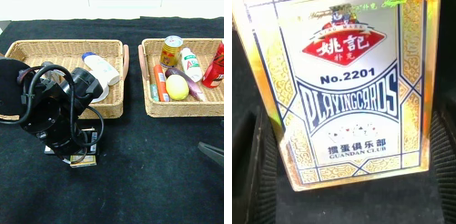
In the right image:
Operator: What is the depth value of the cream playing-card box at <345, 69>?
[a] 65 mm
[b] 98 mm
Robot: b
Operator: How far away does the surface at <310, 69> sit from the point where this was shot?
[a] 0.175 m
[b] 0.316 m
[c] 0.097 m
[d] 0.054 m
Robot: c
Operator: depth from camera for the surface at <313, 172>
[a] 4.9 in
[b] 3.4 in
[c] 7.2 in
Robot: a
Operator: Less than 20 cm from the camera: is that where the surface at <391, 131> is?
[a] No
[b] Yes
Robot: b
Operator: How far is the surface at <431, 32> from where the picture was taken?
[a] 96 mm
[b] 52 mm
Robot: a
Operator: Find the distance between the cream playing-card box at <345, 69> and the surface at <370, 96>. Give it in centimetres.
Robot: 1.4 cm.
